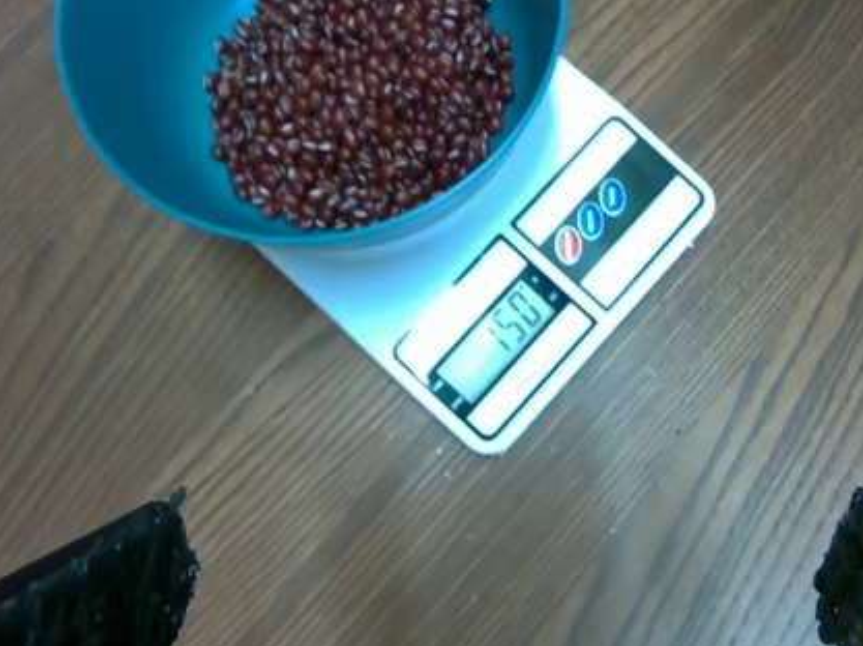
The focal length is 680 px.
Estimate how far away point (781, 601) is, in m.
0.275
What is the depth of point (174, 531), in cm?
9.3
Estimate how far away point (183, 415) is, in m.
0.292
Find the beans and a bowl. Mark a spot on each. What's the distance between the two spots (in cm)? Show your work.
Beans: pixel (363, 75), depth: about 25.9 cm
Bowl: pixel (114, 75), depth: about 23.3 cm
Gap across the image: about 8.2 cm
Depth gap = 25.9 - 23.3 = 2.6 cm
Total distance = sqrt(gap across the image^2 + depth gap^2) = sqrt(8.2^2 + 2.6^2) = 8.6 cm
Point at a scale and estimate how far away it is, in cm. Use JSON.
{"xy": [632, 241], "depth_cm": 28.8}
